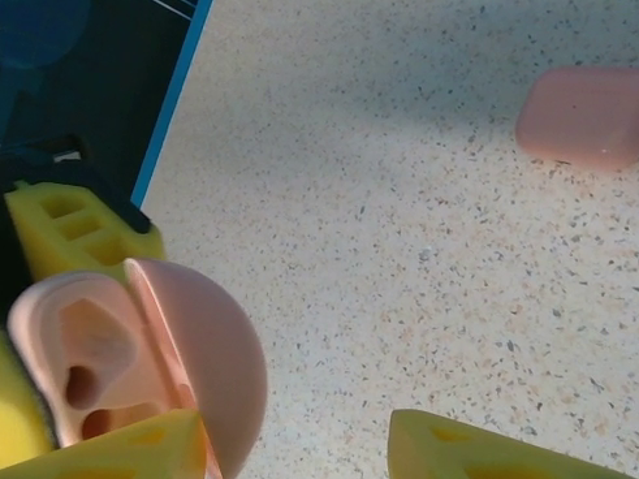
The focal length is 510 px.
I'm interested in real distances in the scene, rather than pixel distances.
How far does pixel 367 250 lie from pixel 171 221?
311 millimetres

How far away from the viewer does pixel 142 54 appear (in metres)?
0.681

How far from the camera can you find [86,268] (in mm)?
115

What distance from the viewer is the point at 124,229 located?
126 mm

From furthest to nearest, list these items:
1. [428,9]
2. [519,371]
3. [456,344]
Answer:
[428,9] → [456,344] → [519,371]

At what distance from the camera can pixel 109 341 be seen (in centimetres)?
9.6

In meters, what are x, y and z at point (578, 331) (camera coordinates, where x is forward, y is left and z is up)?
(0.228, -0.113, -0.040)

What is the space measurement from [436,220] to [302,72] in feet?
0.703

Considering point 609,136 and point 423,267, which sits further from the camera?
point 423,267

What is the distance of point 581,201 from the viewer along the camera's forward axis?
0.793ft

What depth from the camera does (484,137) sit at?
290 millimetres

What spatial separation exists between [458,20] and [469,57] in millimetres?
32

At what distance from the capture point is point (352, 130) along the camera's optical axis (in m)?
0.375

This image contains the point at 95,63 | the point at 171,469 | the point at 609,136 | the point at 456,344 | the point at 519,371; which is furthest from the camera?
the point at 95,63

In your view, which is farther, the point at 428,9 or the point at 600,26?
the point at 428,9

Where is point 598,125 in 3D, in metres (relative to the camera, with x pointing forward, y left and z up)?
(0.223, -0.118, 0.048)

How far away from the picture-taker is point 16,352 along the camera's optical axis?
0.090 metres

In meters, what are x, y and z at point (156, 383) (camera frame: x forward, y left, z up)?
(0.098, 0.032, -0.028)

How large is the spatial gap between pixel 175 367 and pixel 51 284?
28mm

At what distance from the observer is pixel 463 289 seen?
275 millimetres

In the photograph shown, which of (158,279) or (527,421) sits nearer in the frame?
(158,279)

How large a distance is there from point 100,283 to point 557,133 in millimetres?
213

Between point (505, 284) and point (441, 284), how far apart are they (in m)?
0.037
